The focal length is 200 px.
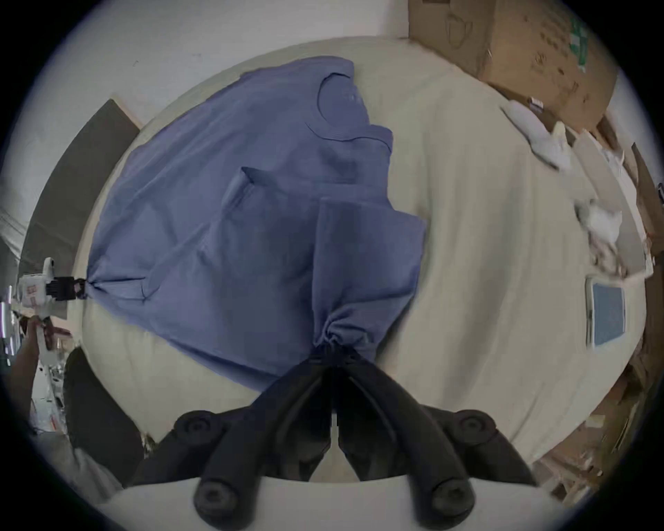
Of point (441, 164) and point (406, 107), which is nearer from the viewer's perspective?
point (441, 164)

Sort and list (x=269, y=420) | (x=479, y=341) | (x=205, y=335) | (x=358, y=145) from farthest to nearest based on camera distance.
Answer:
(x=358, y=145), (x=205, y=335), (x=479, y=341), (x=269, y=420)

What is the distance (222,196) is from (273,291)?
10.2 centimetres

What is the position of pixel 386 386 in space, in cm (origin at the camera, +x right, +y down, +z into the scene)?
(2.2, 4.8, 6.7)

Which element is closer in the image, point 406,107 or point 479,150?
point 479,150

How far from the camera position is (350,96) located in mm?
178

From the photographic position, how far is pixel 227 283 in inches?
5.27

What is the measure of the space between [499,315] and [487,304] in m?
0.012

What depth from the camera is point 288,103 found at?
17.7 centimetres

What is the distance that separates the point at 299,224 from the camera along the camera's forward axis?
0.457 feet

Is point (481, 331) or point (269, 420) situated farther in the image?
point (481, 331)

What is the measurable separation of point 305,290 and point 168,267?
13.7cm

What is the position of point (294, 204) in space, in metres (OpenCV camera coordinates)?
(-0.029, -0.046, 0.143)

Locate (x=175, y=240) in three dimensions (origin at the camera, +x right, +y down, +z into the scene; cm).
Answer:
(-15.0, -2.5, 15.0)

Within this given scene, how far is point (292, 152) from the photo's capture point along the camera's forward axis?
15.5 centimetres

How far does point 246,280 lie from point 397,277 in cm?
10.4

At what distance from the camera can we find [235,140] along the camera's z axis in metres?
0.169

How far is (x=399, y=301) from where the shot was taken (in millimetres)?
111

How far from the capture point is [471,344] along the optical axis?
0.093m

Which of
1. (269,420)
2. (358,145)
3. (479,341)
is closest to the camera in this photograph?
(269,420)

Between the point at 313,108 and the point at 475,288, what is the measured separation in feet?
0.757

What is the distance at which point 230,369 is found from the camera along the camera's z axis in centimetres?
11.9

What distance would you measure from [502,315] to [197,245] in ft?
0.778
